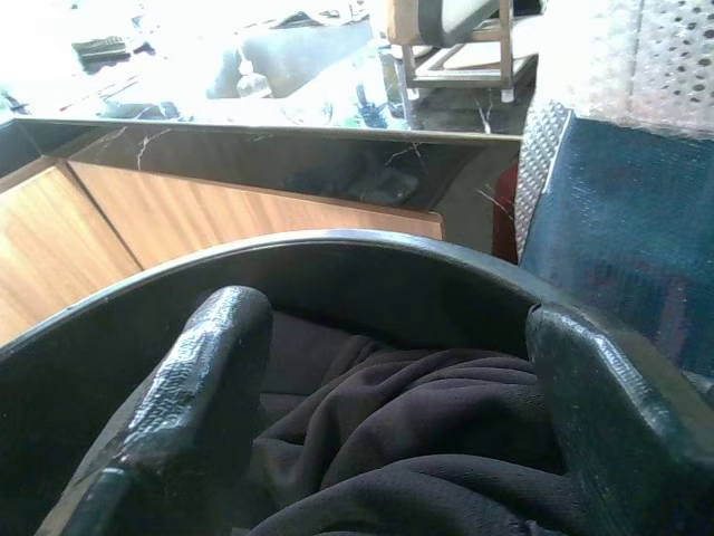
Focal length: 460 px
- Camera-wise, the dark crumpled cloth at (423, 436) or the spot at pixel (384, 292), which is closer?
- The dark crumpled cloth at (423, 436).
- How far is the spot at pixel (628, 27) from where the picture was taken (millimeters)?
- 205 mm or so.
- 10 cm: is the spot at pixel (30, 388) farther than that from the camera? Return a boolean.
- True
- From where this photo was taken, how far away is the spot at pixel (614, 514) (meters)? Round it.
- It's 0.07 m away.
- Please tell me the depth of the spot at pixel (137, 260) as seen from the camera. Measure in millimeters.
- About 1192 mm.
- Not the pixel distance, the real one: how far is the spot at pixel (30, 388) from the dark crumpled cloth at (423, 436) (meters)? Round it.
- Close to 0.19 m.
